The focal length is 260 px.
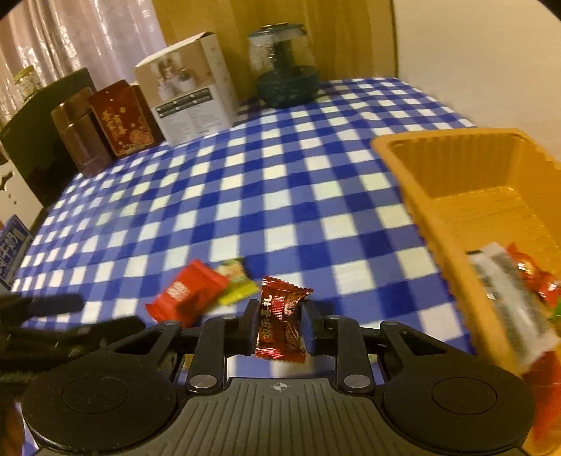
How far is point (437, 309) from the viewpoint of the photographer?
0.536 feet

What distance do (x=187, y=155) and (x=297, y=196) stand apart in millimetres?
240

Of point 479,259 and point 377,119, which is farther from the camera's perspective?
point 377,119

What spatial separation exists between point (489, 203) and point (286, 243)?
0.733 ft

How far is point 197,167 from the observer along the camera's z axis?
37.0 cm

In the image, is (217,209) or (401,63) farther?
(401,63)

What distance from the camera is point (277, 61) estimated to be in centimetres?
38.0

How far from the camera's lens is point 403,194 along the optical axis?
0.245 meters

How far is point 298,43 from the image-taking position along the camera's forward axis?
0.360 metres

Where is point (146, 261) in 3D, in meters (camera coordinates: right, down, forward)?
(-0.147, 0.020, 0.264)

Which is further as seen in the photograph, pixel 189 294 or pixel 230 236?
pixel 230 236

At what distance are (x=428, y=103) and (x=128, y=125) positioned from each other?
589 mm

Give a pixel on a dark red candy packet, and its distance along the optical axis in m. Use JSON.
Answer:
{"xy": [282, 320], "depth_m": 0.138}

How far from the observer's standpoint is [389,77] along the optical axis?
505 millimetres

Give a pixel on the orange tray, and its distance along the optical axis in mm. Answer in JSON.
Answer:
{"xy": [417, 196], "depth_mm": 152}

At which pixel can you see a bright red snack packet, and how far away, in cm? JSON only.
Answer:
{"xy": [185, 298], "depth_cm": 18.9}

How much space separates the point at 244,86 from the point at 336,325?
567 millimetres

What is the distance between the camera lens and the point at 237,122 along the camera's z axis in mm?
448

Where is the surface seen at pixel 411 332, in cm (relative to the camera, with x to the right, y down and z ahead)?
(4.6, 3.1, 7.9)

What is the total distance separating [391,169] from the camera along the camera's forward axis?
17.5 cm
